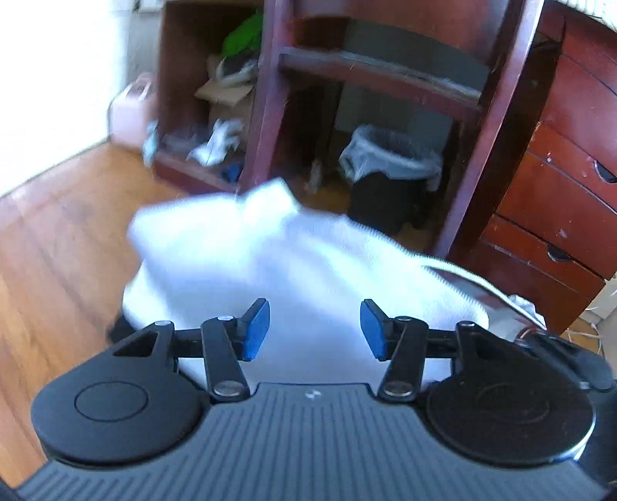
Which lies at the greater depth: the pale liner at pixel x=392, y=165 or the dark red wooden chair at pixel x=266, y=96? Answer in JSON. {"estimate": "pale liner"}
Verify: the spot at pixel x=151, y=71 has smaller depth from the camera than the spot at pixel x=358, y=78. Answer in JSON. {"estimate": false}
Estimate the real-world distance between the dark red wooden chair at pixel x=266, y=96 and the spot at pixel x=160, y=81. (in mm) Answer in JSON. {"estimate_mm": 459}
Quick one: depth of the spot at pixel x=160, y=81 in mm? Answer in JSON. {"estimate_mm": 626}
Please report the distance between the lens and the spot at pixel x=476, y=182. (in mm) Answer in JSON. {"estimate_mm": 360}
